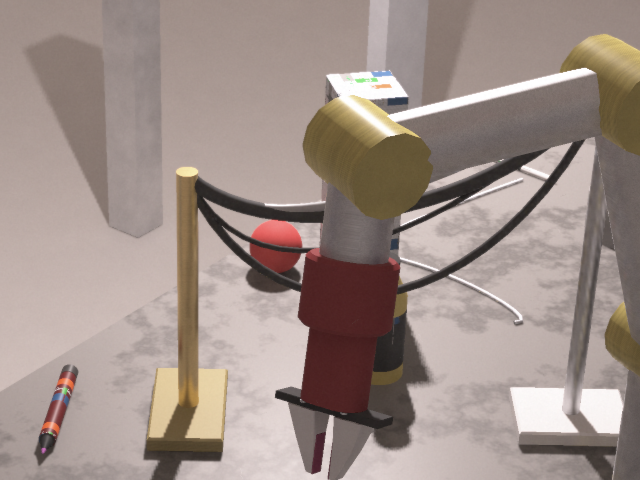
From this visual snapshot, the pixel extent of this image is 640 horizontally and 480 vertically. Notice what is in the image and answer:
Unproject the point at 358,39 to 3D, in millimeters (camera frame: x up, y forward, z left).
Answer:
(579, 4727, -111)

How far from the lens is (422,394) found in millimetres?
1561

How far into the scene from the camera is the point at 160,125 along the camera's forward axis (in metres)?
3.587

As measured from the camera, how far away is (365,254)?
1106 mm

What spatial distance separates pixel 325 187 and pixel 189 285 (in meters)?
0.308

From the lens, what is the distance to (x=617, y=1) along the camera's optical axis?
16.636ft

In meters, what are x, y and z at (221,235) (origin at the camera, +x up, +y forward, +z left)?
(0.004, 1.421, 0.086)

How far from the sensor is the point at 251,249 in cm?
173.3

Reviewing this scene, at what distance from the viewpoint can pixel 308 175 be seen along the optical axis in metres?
3.955

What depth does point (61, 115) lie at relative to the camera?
165.60 inches

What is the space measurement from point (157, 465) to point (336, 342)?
1.266 feet

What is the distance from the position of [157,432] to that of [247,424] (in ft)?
0.292

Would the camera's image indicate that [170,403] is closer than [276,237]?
Yes

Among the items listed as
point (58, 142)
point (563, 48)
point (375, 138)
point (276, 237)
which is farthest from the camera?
point (563, 48)

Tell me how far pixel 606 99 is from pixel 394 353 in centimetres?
51.5

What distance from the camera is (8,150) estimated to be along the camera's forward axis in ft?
13.185

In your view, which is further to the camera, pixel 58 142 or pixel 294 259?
pixel 58 142
